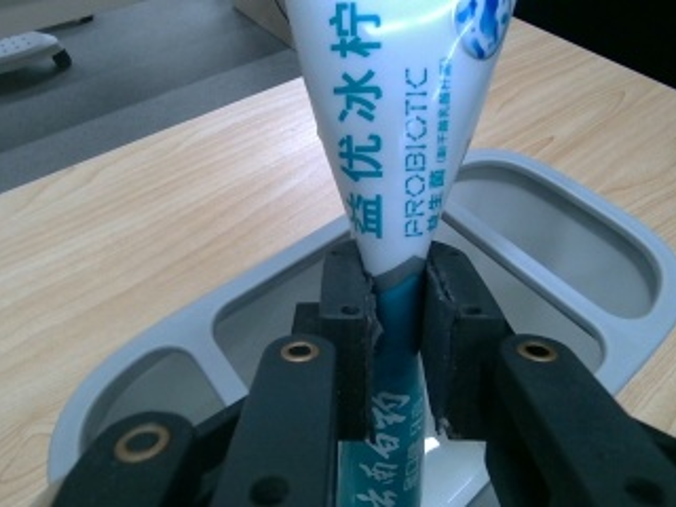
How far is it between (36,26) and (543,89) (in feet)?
3.932

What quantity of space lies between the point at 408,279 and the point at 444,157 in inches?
1.00

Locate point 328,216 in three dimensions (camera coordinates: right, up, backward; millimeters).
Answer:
(-6, 23, -287)

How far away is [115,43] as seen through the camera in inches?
68.21

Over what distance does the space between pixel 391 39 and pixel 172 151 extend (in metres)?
0.293

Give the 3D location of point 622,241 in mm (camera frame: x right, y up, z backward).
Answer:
(81, 3, -129)

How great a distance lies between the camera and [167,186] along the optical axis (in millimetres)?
306

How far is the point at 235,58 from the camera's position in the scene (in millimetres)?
1653

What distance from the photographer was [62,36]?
69.52 inches

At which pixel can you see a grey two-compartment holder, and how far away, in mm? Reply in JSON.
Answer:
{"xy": [575, 241], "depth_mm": 142}

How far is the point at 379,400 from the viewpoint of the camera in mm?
96

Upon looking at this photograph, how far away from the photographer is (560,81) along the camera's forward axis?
38.3cm

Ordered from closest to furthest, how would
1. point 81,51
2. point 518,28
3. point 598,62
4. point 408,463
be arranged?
point 408,463 → point 598,62 → point 518,28 → point 81,51

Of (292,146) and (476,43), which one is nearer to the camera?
(476,43)

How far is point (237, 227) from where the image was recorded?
0.925 feet

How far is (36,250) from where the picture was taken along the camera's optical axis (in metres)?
0.273

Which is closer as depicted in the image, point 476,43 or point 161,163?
point 476,43
